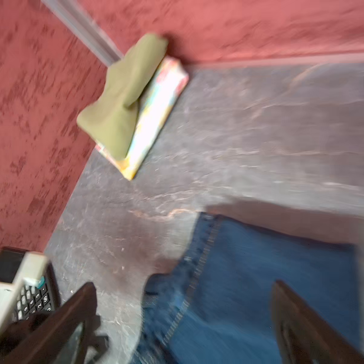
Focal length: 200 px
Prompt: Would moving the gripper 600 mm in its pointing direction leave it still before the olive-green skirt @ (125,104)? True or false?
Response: false

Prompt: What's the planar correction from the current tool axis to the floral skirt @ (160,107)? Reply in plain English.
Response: Needs 41 mm to the left and 25 mm up to point at the floral skirt @ (160,107).

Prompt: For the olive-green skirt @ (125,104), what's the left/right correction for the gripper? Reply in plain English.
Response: Best guess: 106 mm to the left.

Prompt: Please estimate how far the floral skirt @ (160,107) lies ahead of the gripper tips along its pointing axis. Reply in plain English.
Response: Still 355 mm.

